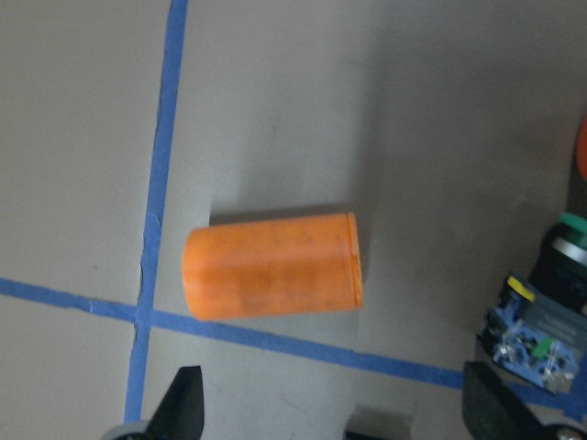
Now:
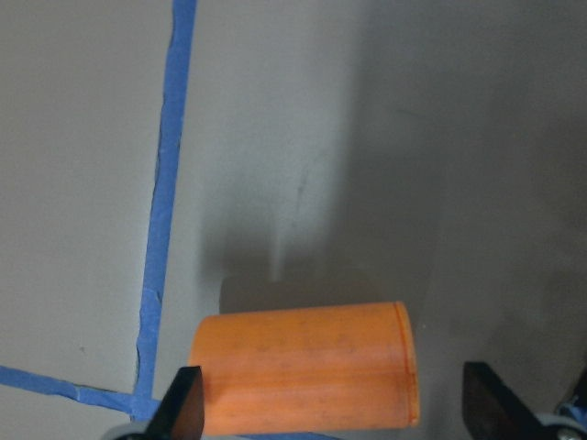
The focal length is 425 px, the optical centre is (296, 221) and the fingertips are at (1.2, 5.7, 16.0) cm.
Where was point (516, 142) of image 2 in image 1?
[444, 86]
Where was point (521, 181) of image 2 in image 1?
[449, 118]
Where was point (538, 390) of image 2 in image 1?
[470, 296]
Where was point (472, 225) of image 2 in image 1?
[411, 155]
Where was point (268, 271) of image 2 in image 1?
[248, 197]
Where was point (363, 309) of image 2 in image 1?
[321, 216]
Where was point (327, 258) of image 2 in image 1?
[295, 184]
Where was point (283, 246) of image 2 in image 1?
[260, 175]
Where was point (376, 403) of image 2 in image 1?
[327, 280]
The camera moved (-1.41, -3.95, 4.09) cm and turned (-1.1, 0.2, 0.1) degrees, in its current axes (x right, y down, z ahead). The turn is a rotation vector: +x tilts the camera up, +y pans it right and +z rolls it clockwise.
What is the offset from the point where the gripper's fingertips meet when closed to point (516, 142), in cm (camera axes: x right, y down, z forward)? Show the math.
Match in image 1: (444, 86)
Lens distortion: small
Without the rotation = (444, 86) rotated by (1.1, -0.2, -0.1) degrees = (443, 77)
Disparity in x = 443 − 516 = -73 px
Pixels from centre = 443 − 296 = 147 px
Depth = (focal length × move right − pixels from centre × move ahead) / disparity = (425 × (-1.41) − 147 × 4.09) / (-73) = (-599.25 − 601.23) / (-73) = -1200.48 / (-73) = 16.4 cm
Right of the camera = (x − centre x) × depth / focal length = (516 − 296) × 16.4 / 425 = 8.5 cm
Down from the camera = (y − centre y) × depth / focal length = (142 − 221) × 16.4 / 425 = -3.0 cm
From the fingertips = (right, down, depth) − fingertips = (8.5, -3.0, 16.4) − (1.2, 5.7, 16.0) = (7.3, -8.7, 0.4) cm
Is that point where the fingertips would close? no
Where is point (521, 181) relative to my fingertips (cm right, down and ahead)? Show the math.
Match in image 1: (449, 118)
Lens distortion: small
Without the rotation = (449, 118) rotated by (1.1, -0.2, -0.1) degrees = (448, 109)
Disparity in x = 448 − 521 = -73 px
Pixels from centre = 448 − 296 = 152 px
Depth = (focal length × move right − pixels from centre × move ahead) / disparity = (425 × (-1.41) − 152 × 4.09) / (-73) = (-599.25 − 621.68) / (-73) = -1220.93 / (-73) = 16.7 cm
Right of the camera = (x − centre x) × depth / focal length = (521 − 296) × 16.7 / 425 = 8.8 cm
Down from the camera = (y − centre y) × depth / focal length = (181 − 221) × 16.7 / 425 = -1.6 cm
From the fingertips = (right, down, depth) − fingertips = (8.8, -1.6, 16.7) − (1.2, 5.7, 16.0) = (7.6, -7.3, 0.7) cm
Is that point where the fingertips would close? no
